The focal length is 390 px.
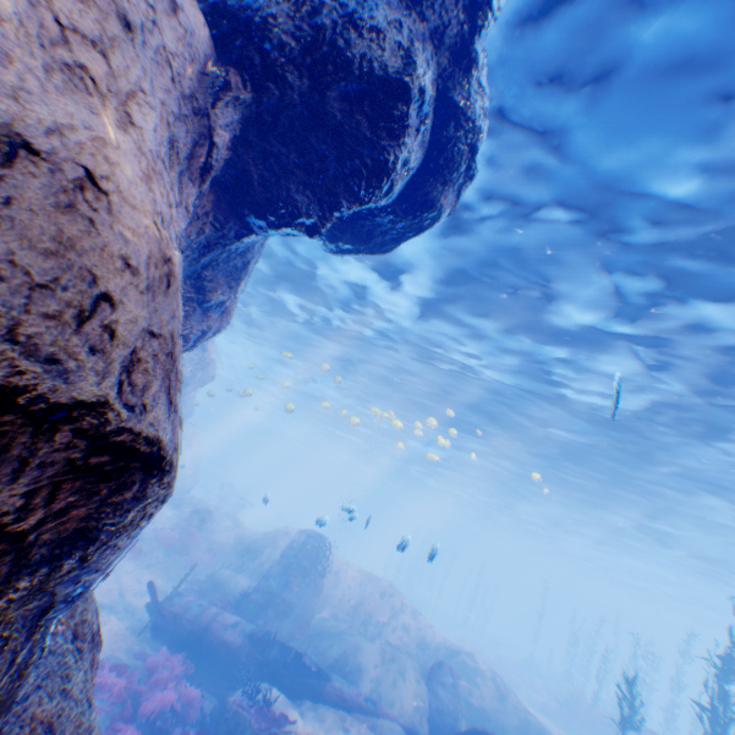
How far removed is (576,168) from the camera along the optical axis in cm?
777

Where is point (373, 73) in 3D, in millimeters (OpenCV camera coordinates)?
(52, -2787, 3735)

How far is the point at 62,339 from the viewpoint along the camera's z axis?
1.39 meters

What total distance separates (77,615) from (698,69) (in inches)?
386

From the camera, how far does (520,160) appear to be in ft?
26.7

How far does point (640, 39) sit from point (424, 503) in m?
67.4

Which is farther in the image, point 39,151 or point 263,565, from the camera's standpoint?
point 263,565

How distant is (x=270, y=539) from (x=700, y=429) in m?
18.9

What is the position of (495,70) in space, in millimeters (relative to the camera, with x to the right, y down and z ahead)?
(2231, -5185, 6909)

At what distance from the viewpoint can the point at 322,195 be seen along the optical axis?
177 inches

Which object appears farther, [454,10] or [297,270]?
[297,270]

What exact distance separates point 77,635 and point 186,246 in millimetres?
3758

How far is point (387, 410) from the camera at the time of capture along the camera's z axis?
28099 mm

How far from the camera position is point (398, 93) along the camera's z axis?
152 inches

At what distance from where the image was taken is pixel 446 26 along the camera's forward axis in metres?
4.12

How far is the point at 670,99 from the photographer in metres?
6.26

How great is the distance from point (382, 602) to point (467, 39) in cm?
1892

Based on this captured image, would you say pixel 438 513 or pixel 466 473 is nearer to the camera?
pixel 466 473

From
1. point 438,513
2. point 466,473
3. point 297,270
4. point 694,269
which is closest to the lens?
point 694,269

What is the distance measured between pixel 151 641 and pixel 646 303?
671 inches

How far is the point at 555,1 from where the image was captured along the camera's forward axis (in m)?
5.83

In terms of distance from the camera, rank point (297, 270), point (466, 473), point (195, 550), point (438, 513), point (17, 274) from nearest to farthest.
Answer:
point (17, 274)
point (297, 270)
point (195, 550)
point (466, 473)
point (438, 513)

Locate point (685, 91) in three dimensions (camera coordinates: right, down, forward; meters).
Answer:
(4.84, -4.21, 6.09)
